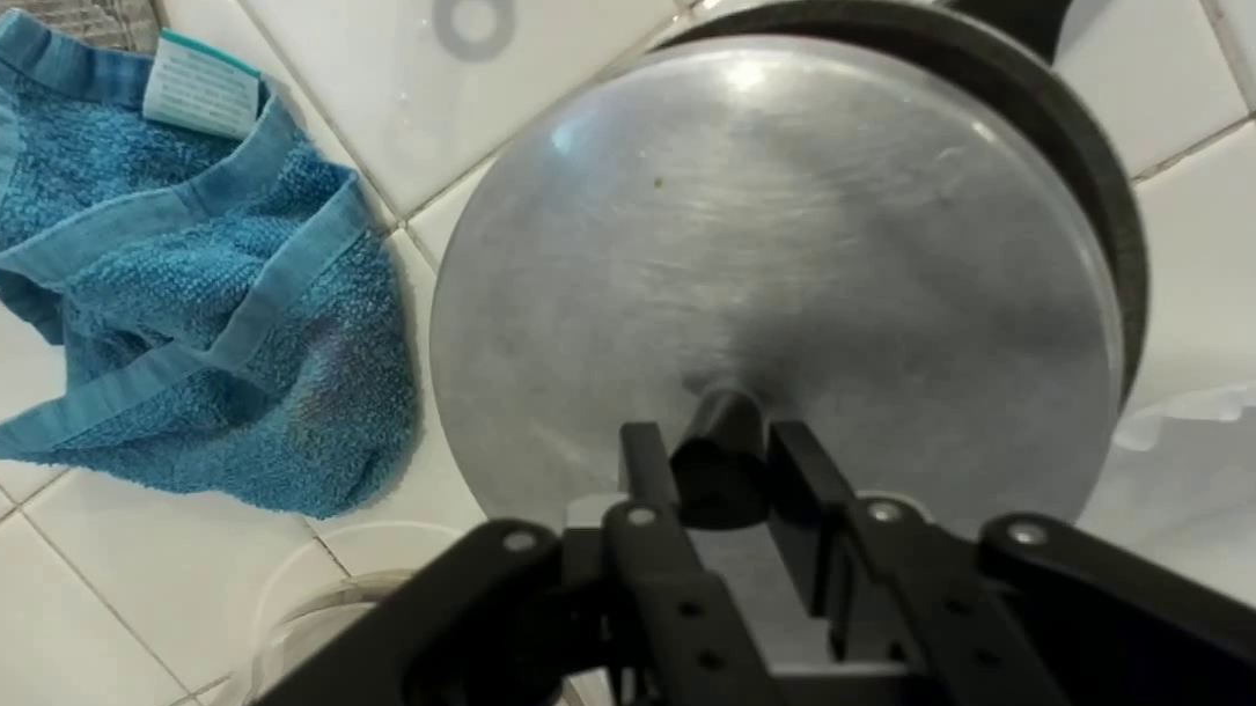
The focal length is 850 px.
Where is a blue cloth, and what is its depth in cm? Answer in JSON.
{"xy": [183, 252], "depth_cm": 25.3}
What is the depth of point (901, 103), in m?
0.148
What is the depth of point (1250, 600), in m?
0.274
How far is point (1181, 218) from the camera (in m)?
0.241
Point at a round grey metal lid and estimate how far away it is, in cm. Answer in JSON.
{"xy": [775, 223], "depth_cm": 16.3}
